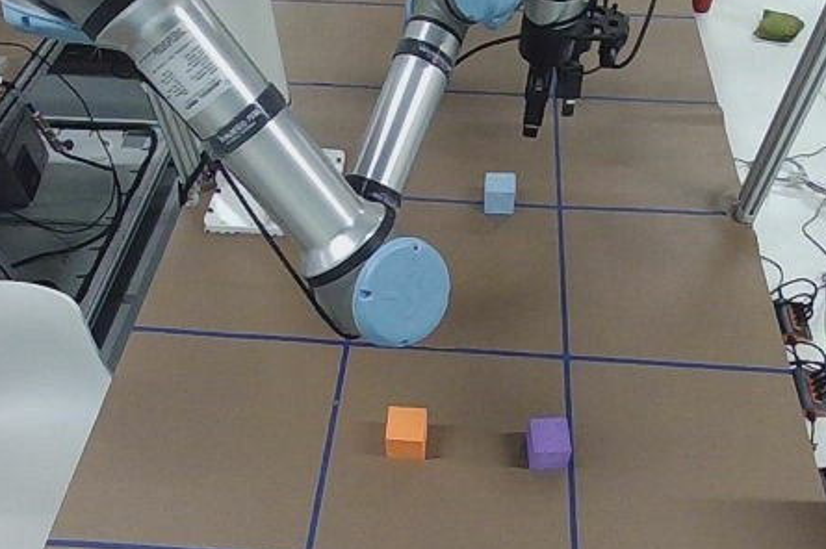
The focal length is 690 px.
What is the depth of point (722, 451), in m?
1.120
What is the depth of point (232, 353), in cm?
123.4
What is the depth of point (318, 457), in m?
1.116
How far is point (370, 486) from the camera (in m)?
1.086
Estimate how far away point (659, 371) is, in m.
1.216
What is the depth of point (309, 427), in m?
1.148
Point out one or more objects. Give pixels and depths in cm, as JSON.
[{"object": "reacher grabber stick", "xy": [793, 171], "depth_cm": 168.0}, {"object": "green cloth pouch", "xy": [774, 25], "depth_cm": 201.8}]
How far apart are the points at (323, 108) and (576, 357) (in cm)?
90.5
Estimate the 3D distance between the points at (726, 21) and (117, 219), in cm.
211.5
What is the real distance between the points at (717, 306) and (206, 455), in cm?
96.0
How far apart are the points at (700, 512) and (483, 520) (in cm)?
33.7
